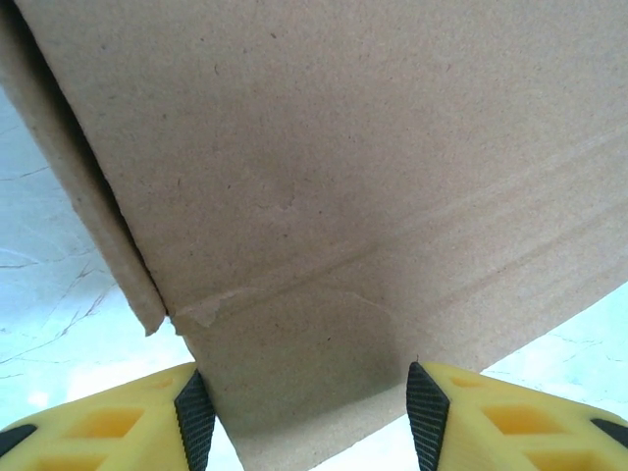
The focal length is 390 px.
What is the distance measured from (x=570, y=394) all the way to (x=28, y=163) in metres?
0.267

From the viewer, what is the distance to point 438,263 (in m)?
0.101

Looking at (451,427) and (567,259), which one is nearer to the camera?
(451,427)

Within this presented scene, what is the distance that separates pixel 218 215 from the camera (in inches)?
3.03

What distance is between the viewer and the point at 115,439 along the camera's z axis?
0.191ft

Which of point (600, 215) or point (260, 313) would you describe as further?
point (600, 215)

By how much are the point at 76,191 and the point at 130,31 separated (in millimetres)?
30

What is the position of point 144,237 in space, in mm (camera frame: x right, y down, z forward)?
(-31, 0, 73)

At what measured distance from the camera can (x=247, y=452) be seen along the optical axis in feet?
0.303

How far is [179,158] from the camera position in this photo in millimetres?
72

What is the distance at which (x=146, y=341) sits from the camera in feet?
0.407

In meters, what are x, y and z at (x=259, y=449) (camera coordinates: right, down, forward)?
(-0.012, 0.052, 0.093)

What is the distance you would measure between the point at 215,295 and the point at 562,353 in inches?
7.93

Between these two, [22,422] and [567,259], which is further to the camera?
[567,259]

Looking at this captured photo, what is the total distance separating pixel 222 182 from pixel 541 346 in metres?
0.191

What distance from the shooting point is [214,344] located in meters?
0.083

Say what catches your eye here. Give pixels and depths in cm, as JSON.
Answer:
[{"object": "box", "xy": [324, 167], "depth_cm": 8.3}]

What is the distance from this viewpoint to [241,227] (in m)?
0.079
